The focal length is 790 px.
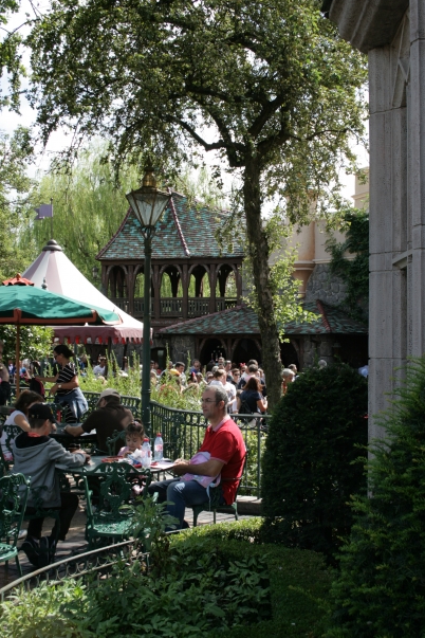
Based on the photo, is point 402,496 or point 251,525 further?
point 251,525

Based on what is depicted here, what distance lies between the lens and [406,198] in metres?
4.76

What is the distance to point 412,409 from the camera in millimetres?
2611

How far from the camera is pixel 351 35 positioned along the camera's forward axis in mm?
5263

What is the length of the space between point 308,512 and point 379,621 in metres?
2.76

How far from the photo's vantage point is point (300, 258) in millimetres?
32083

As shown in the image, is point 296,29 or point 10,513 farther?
point 296,29

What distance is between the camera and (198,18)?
11098mm

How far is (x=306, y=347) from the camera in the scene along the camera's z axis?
30983 millimetres

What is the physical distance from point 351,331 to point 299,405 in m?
24.4

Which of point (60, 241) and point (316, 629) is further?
point (60, 241)

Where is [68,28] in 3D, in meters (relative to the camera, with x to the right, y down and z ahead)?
(-2.15, -4.33, 11.75)

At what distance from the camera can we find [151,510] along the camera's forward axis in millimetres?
4418

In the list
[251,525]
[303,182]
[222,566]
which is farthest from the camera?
[303,182]

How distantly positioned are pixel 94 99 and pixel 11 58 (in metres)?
1.63

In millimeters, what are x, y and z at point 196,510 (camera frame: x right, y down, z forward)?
(-144, 1681, 6905)

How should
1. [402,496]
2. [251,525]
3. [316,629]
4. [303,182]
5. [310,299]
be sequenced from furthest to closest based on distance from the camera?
[310,299]
[303,182]
[251,525]
[316,629]
[402,496]

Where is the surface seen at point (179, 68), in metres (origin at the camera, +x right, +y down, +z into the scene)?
(-0.49, -3.67, 11.55)

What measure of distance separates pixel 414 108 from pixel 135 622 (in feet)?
9.42

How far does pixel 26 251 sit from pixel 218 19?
3140cm

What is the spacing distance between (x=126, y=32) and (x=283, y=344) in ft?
84.7

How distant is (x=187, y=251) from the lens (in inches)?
1450

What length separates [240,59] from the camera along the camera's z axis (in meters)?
12.1
